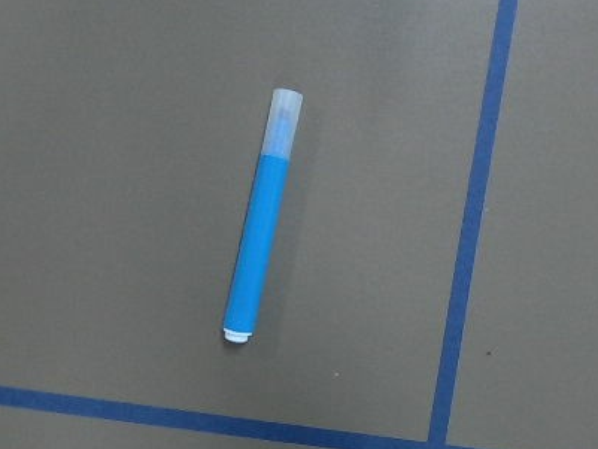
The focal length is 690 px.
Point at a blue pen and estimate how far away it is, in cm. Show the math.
Pixel: (287, 102)
Endpoints: (235, 342), (289, 90)
Size in pixels = sqrt((289 - 235)^2 + (342 - 90)^2) = 258 px
Actual size: about 13.3 cm
Depth = focal length * actual size / size in pixels = 690 * 13.3 / 258 = 35.6 cm
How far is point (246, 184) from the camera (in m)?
0.37
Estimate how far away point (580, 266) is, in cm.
37.6
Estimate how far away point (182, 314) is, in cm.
36.4
